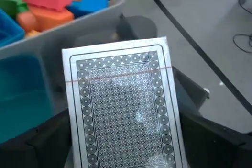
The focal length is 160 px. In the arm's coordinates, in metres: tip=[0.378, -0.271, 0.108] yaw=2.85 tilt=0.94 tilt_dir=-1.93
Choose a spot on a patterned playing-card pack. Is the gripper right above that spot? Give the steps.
Patterned playing-card pack: pixel (124, 107)
Spot straight below the gripper: (122, 113)
Gap right in the picture ≈ -0.003 m
Gap up in the picture ≈ -0.004 m
Picture right, in the arm's axes = (cos(yaw), sin(yaw)) = (cos(2.85), sin(2.85)) = (-0.958, 0.287)
Picture up, in the arm's axes = (-sin(yaw), cos(yaw)) = (-0.287, -0.958)
Move = gap right × picture right + gap up × picture up = -0.003 × (-0.958, 0.287) + (-0.004) × (-0.287, -0.958) = (0.004, 0.003) m
Goal = tip + move = (0.378, -0.271) + (0.004, 0.003) = (0.382, -0.268) m
Distance to move = √(0.004² + 0.003²) = 0.005 m
Lined up (within 0.02 m)? 0.005 < 0.02, so yes
